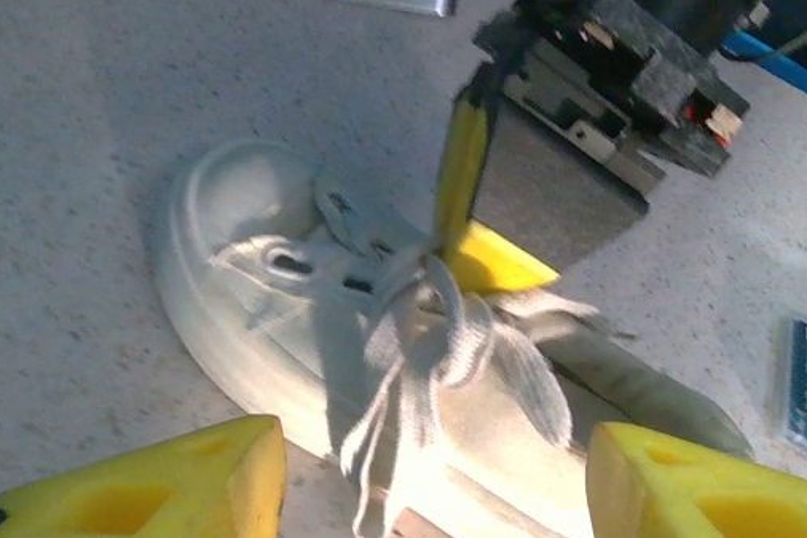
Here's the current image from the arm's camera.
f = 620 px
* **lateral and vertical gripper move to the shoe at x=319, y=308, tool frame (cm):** left 4.2; down 5.5
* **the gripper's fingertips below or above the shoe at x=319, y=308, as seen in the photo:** below
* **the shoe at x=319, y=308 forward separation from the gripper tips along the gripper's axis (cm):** 11.8
